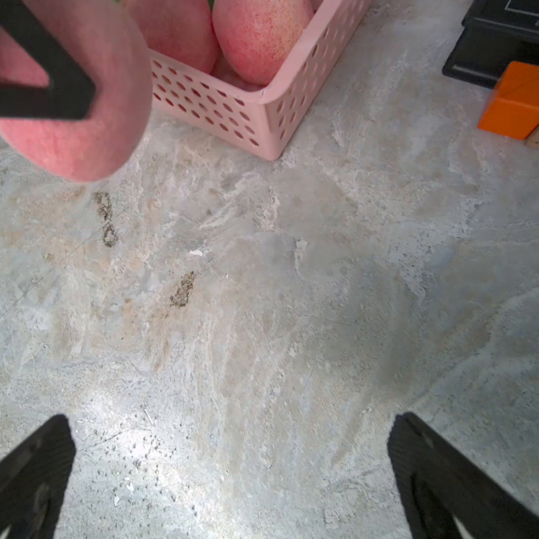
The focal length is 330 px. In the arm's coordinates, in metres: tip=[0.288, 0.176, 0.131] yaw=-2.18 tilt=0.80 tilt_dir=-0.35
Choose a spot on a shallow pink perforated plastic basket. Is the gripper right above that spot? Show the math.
Shallow pink perforated plastic basket: pixel (254, 119)
Spot straight below the gripper: (273, 389)
Error right in the picture ≈ -0.001 m
Error up in the picture ≈ 0.157 m
Picture right, in the arm's axes = (cos(yaw), sin(yaw)) = (cos(-2.18), sin(-2.18)) = (-0.572, -0.820)
Picture up, in the arm's axes = (-sin(yaw), cos(yaw)) = (0.820, -0.572)
Move = error right × picture right + error up × picture up = -0.001 × (-0.572, -0.820) + 0.157 × (0.820, -0.572) = (0.129, -0.089) m
Goal = tip + move = (0.288, 0.176) + (0.129, -0.089) = (0.417, 0.087) m
Length of the move = √(0.129² + (-0.089)²) = 0.157 m
Lined up (within 0.02 m)? 0.157 ≥ 0.02, so no
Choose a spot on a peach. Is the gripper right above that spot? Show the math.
Peach: pixel (167, 5)
Spot straight below the gripper: (273, 389)
Error right in the picture ≈ -0.060 m
Error up in the picture ≈ 0.245 m
Picture right, in the arm's axes = (cos(yaw), sin(yaw)) = (cos(-2.18), sin(-2.18)) = (-0.572, -0.820)
Picture up, in the arm's axes = (-sin(yaw), cos(yaw)) = (0.820, -0.572)
Move = error right × picture right + error up × picture up = -0.060 × (-0.572, -0.820) + 0.245 × (0.820, -0.572) = (0.235, -0.091) m
Goal = tip + move = (0.288, 0.176) + (0.235, -0.091) = (0.523, 0.085) m
Length of the move = √(0.235² + (-0.091)²) = 0.252 m
Lined up (within 0.02 m)? 0.252 ≥ 0.02, so no
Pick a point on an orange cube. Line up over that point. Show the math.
Orange cube: pixel (521, 101)
Spot straight below the gripper: (273, 389)
Error right in the picture ≈ 0.159 m
Error up in the picture ≈ 0.160 m
Picture right, in the arm's axes = (cos(yaw), sin(yaw)) = (cos(-2.18), sin(-2.18)) = (-0.572, -0.820)
Picture up, in the arm's axes = (-sin(yaw), cos(yaw)) = (0.820, -0.572)
Move = error right × picture right + error up × picture up = 0.159 × (-0.572, -0.820) + 0.160 × (0.820, -0.572) = (0.040, -0.222) m
Goal = tip + move = (0.288, 0.176) + (0.040, -0.222) = (0.328, -0.046) m
Length of the move = √(0.040² + (-0.222)²) = 0.226 m
Lined up already (within 0.02 m)? 0.226 ≥ 0.02, so no
